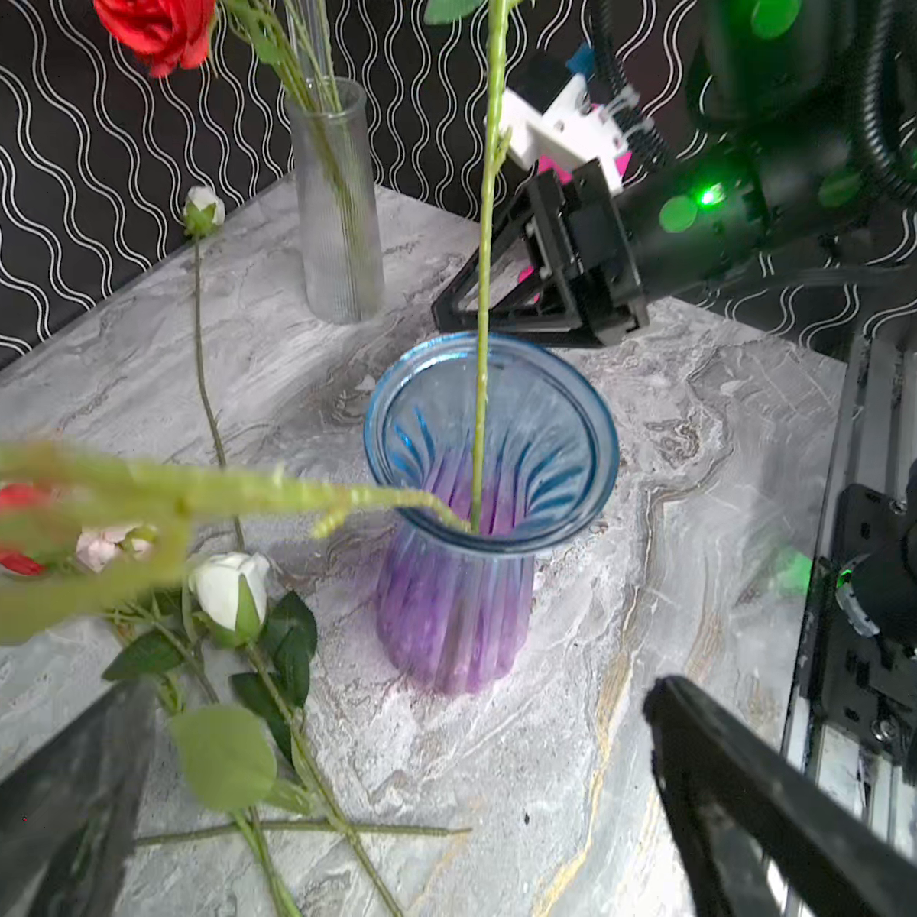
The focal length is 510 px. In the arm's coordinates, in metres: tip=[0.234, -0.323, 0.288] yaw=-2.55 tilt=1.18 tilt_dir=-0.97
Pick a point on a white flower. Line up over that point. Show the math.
White flower: at (216, 575)
Where the gripper would land: (409, 849)
Offset right in the image ≈ -0.130 m
Offset up in the image ≈ 0.137 m
Image right, in the arm's axes = (cos(yaw), sin(yaw)) = (cos(-2.55), sin(-2.55)) = (-0.830, -0.558)
Image up, in the arm's axes = (-sin(yaw), cos(yaw)) = (0.558, -0.830)
Move = offset right × image right + offset up × image up = -0.130 × (-0.830, -0.558) + 0.137 × (0.558, -0.830) = (0.184, -0.041) m
Target = tip + move = (0.234, -0.323) + (0.184, -0.041) = (0.418, -0.364) m
Length of the move = √(0.184² + (-0.041)²) = 0.189 m
Lined up already (within 0.02 m)? 0.189 ≥ 0.02, so no
